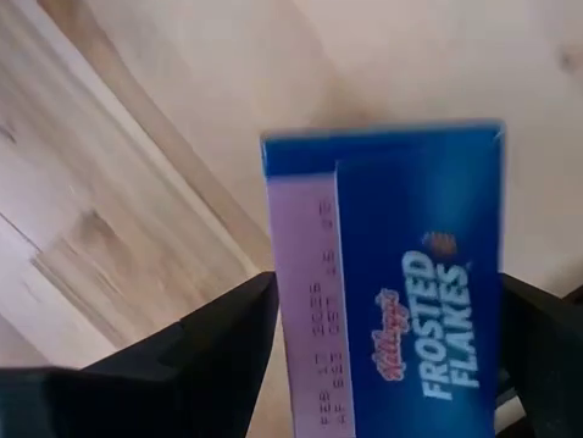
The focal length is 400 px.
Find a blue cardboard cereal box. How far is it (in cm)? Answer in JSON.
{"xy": [386, 194], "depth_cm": 7.2}
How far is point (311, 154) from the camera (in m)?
0.070
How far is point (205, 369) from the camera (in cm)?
6.3
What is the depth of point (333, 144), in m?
0.070
